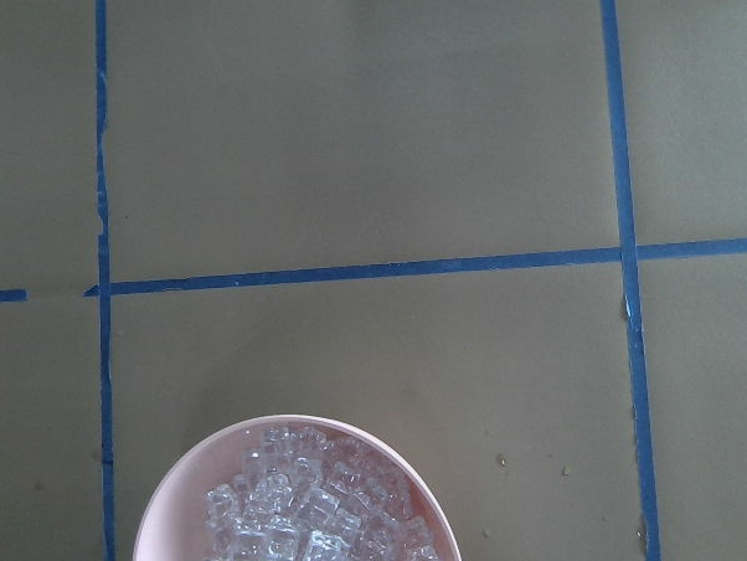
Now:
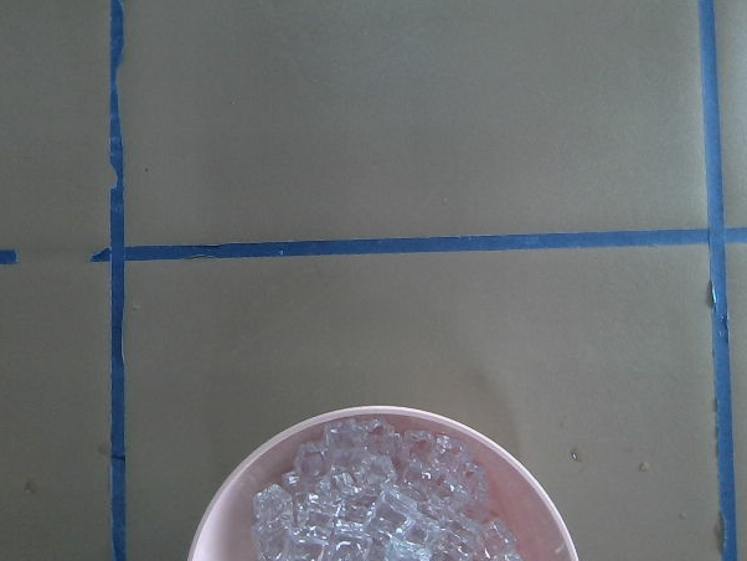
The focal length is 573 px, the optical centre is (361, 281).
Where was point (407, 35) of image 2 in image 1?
[339, 88]
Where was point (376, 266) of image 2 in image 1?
[317, 292]
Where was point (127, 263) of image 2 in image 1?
[112, 297]
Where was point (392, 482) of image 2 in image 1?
[319, 482]
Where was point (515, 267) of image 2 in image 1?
[440, 289]
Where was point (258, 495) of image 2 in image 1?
[209, 494]
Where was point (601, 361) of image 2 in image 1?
[521, 373]
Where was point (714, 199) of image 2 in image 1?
[624, 219]
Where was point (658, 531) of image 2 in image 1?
[581, 533]
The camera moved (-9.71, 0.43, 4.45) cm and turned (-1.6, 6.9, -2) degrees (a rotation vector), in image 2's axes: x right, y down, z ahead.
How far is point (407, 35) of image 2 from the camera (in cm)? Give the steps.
Match in image 1: (339, 88)
Lens distortion: small
Without the rotation = (339, 88) rotated by (1.6, -6.9, 2) degrees = (276, 66)
Disparity in x = 276 - 407 = -131 px
Pixels from centre = 276 - 361 = -85 px
Depth = (focal length * move right - pixels from centre * move ahead) / disparity = (573 * (-9.71) - (-85) * 4.45) / (-131) = (-5563.83 - (-378.25)) / (-131) = -5185.58 / (-131) = 39.6 cm
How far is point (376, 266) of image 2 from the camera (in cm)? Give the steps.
Match in image 1: (317, 292)
Lens distortion: small
Without the rotation = (317, 292) rotated by (1.6, -6.9, 2) degrees = (247, 273)
Disparity in x = 247 - 376 = -129 px
Pixels from centre = 247 - 361 = -114 px
Depth = (focal length * move right - pixels from centre * move ahead) / disparity = (573 * (-9.71) - (-114) * 4.45) / (-129) = (-5563.83 - (-507.3)) / (-129) = -5056.53 / (-129) = 39.2 cm
